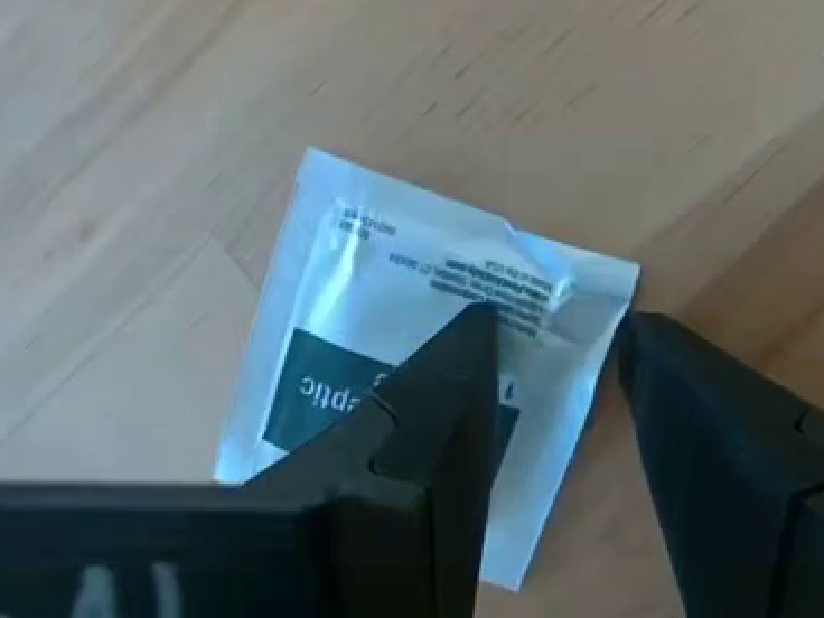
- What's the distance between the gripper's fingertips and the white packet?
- 3.4 centimetres
